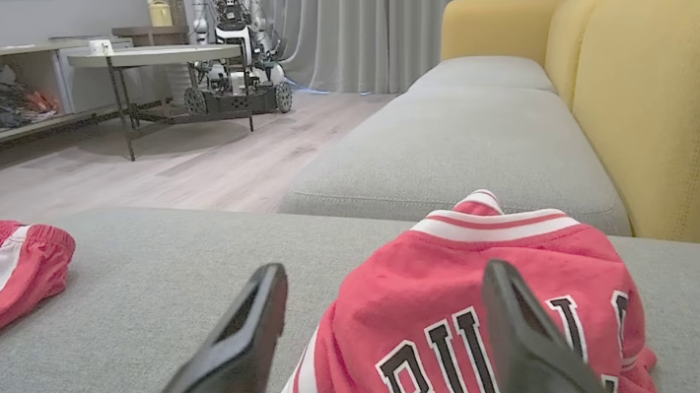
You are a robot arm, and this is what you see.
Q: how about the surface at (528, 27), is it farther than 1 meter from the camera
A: Yes.
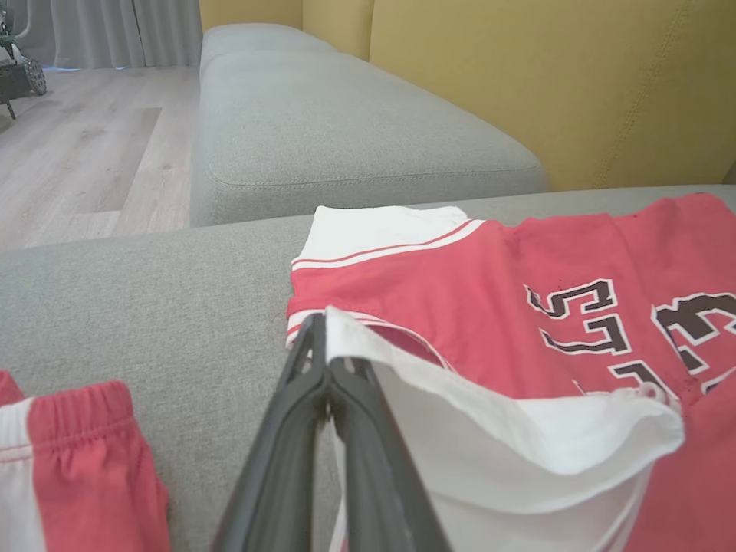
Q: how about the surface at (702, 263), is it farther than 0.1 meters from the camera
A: Yes.
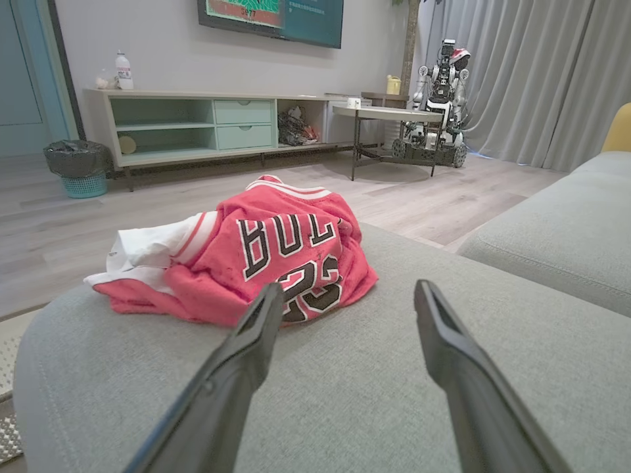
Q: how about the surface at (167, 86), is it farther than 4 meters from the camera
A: No.
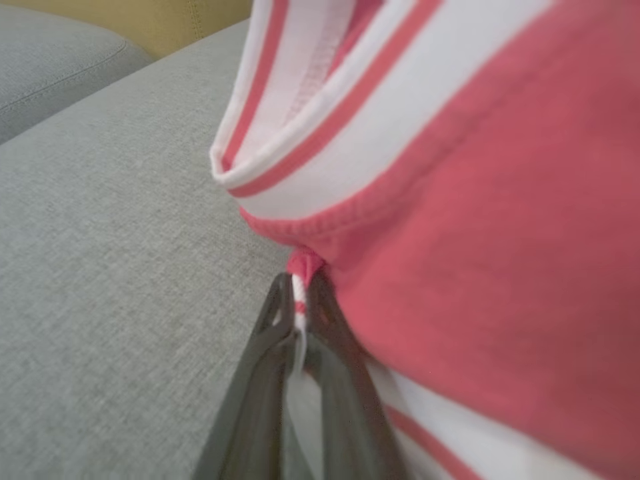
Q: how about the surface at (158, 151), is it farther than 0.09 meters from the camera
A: Yes.
